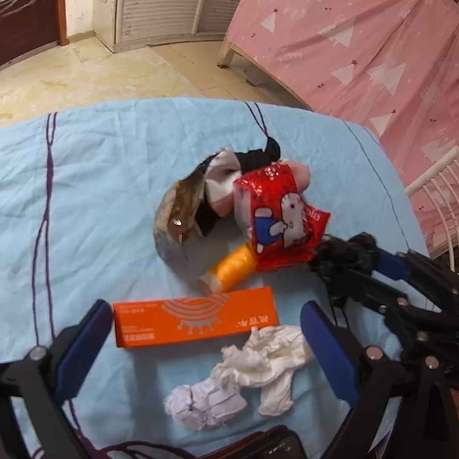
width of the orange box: 2.3 centimetres.
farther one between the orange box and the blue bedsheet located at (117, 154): The blue bedsheet.
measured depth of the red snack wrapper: 12.8 centimetres.
